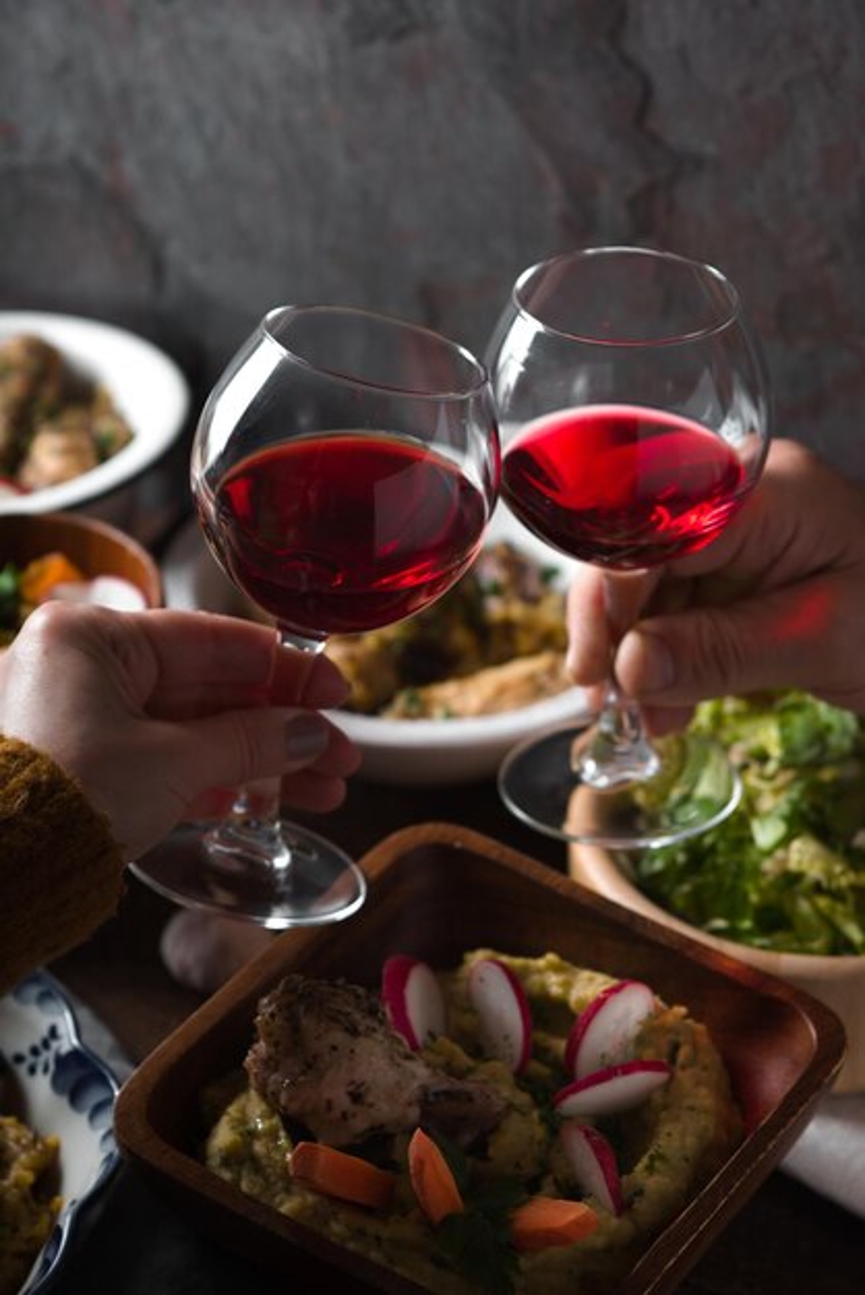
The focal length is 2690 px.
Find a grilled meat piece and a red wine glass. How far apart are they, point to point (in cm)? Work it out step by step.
Grilled meat piece: at (354, 1070), depth: about 74.5 cm
Red wine glass: at (327, 549), depth: about 73.8 cm
Gap in the image plane: about 14.4 cm
Depth gap = 74.5 - 73.8 = 0.7 cm
Straight-line distance = sqrt(gap in the image plane^2 + depth gap^2) = sqrt(14.4^2 + 0.7^2) = 14.4 cm
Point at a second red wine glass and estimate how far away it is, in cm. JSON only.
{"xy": [625, 497], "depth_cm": 82.2}
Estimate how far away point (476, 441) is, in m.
0.744
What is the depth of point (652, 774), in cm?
94.0
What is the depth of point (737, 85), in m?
1.112
